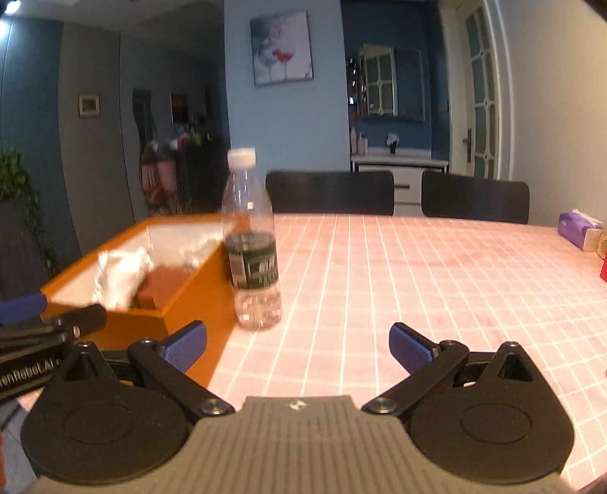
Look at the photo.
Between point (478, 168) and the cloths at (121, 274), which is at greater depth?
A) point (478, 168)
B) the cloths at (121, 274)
A
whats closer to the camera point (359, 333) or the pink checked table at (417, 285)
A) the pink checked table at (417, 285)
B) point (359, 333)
B
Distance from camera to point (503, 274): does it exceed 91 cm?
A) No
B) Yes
A
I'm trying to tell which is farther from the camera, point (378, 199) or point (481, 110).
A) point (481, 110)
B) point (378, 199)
A
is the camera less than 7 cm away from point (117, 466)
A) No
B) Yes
B
